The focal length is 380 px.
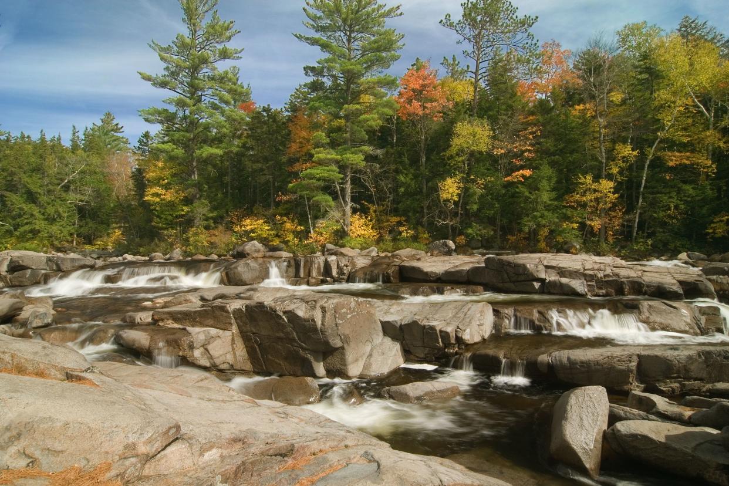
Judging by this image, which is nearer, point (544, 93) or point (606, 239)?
point (606, 239)

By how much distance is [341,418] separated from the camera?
21.5 feet

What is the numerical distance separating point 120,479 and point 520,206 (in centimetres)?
2538

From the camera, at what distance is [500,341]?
9.58m

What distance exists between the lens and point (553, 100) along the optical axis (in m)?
29.7

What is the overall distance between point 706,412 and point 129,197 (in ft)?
146

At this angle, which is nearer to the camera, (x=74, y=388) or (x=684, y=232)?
(x=74, y=388)

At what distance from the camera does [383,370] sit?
863 centimetres

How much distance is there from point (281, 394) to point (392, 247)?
63.0ft

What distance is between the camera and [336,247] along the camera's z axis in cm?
2323

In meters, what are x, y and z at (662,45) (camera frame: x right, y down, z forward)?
(18.16, -12.02, 23.20)

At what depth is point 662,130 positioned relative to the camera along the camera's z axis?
74.2 ft

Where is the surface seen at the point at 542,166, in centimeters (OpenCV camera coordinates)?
(1108, -474, 2380)

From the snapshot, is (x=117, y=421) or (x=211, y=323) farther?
(x=211, y=323)

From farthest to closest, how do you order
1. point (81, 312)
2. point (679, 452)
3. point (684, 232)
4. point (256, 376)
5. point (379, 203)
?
point (379, 203)
point (684, 232)
point (81, 312)
point (256, 376)
point (679, 452)

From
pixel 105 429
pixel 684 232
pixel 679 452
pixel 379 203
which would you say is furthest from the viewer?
pixel 379 203

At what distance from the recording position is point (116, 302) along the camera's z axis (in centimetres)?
1462

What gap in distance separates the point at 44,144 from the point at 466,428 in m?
49.7

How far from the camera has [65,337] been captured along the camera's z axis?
9680 millimetres

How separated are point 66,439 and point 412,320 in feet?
23.6

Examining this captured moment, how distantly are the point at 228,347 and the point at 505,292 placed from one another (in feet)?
35.7

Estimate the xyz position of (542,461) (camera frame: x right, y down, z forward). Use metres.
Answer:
(2.46, 3.03, 5.28)

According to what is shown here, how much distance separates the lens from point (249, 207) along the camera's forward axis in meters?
34.8
